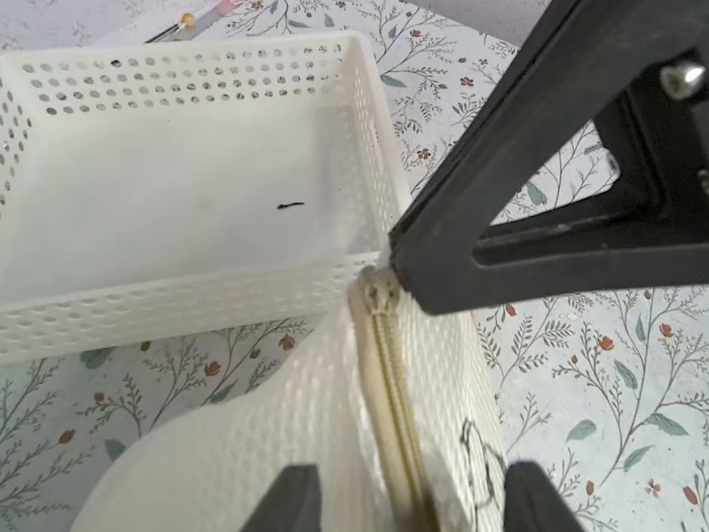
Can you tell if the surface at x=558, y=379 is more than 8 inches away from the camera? yes
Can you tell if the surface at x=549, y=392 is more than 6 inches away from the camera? yes
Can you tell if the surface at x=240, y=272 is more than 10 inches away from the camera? yes
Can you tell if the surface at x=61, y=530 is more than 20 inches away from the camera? no
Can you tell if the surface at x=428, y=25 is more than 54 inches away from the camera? no
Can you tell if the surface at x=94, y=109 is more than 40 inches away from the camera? no
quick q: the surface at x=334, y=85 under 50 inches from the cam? yes
